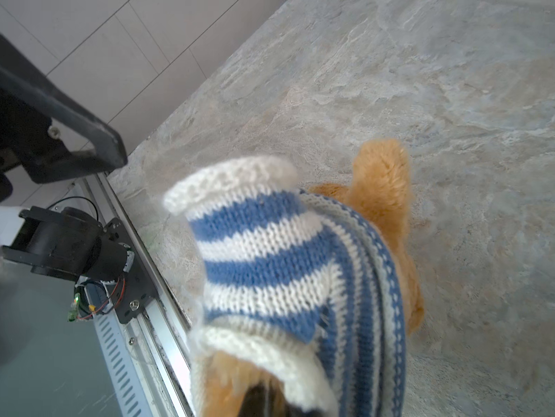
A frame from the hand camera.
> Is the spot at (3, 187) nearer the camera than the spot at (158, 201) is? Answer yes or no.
Yes
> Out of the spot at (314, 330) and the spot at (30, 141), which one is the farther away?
spot at (30, 141)
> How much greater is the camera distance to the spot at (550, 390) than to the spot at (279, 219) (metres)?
0.144
